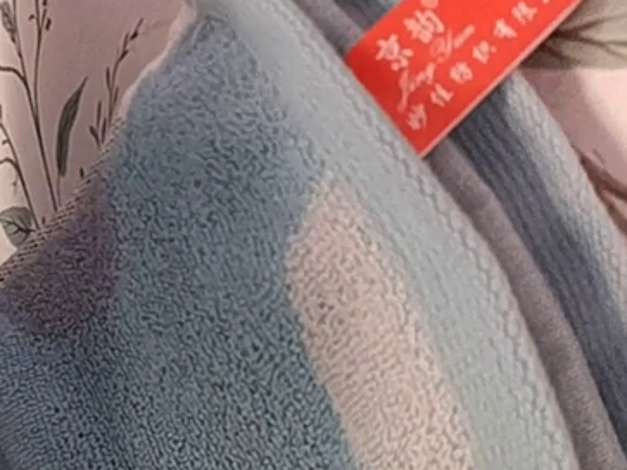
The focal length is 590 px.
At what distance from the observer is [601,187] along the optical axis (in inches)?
2.79

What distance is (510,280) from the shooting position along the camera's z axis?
6.8 cm

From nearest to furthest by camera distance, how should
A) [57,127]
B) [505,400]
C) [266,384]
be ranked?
[505,400], [266,384], [57,127]

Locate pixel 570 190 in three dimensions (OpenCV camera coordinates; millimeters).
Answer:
(32, -6, 69)

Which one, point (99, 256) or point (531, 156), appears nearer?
point (531, 156)

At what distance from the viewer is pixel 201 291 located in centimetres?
9.5

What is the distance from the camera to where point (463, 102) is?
0.072 metres

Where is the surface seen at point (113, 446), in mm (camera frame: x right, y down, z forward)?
(-39, 42, 106)

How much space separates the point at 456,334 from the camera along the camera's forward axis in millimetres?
67

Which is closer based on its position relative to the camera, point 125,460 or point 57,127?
point 125,460

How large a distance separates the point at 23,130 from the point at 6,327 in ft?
0.277

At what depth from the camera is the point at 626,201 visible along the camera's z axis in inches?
2.71

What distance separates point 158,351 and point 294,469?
0.108ft

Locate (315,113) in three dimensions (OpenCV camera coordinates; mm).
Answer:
(0, -16, 78)

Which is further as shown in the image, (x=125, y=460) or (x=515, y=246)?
(x=125, y=460)

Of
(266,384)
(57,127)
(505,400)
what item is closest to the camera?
(505,400)

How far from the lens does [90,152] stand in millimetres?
146

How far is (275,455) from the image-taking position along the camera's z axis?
0.087 metres

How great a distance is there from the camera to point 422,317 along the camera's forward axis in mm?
70

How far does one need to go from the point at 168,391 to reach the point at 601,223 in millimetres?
75

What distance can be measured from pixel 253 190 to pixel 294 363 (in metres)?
0.026

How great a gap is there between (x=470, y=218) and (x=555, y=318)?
0.63 inches

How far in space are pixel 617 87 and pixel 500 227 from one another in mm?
25
